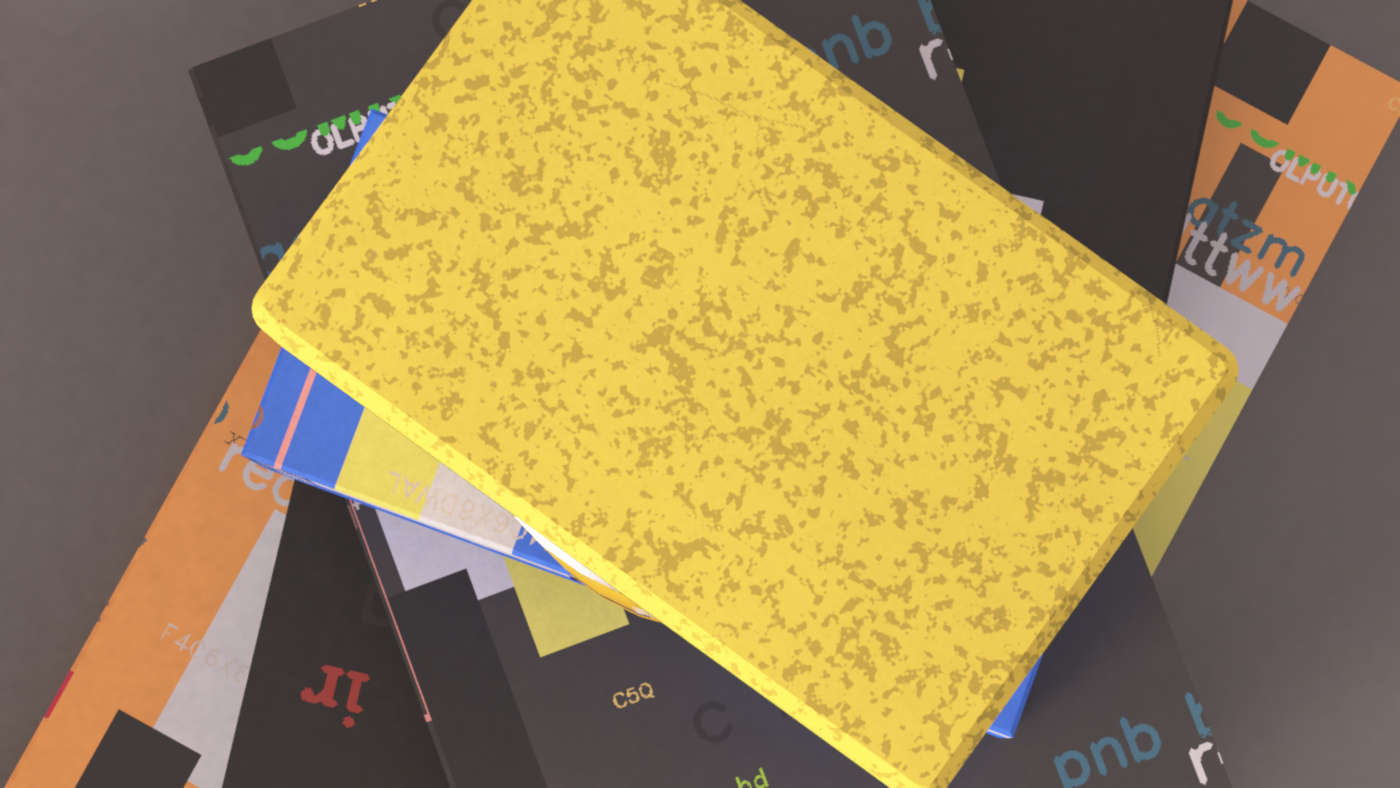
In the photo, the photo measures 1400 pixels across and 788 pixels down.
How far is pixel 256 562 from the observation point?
0.71 metres

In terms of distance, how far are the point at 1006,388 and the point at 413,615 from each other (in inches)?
7.78

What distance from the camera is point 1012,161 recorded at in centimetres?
69.9

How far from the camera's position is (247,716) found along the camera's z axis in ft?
2.27

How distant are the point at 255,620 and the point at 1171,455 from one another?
9.76 inches

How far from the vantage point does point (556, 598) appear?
2.224 ft

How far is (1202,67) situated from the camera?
700mm

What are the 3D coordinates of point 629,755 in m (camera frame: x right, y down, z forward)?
(-0.012, 0.062, 0.676)

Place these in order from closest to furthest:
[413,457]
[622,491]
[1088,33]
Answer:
[622,491] < [413,457] < [1088,33]

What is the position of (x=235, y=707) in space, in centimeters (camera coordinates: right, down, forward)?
(-8.3, 5.6, 70.6)

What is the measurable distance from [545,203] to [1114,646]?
20.3 centimetres

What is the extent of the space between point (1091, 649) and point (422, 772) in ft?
0.39

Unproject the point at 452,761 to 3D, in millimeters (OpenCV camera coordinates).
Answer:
(-43, 63, 676)

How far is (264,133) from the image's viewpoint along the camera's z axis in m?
0.69

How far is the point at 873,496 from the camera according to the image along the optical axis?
1.656ft

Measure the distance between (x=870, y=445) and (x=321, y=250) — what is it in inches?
2.96

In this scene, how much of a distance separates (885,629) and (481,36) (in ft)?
0.30

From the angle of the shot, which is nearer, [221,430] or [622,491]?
[622,491]

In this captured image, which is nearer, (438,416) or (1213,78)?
(438,416)

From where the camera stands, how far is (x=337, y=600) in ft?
2.27

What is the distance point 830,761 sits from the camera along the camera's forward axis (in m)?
0.68

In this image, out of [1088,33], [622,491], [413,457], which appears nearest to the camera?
[622,491]

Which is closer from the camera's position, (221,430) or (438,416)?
(438,416)
